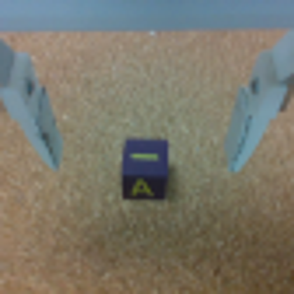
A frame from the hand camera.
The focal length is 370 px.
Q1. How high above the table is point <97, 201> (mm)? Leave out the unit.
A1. 0

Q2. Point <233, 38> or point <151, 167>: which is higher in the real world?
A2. point <151, 167>

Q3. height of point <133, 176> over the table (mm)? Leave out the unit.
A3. 32

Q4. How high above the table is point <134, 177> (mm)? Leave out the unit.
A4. 31

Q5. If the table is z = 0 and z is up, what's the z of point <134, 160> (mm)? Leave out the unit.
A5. 34

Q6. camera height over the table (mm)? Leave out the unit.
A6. 253

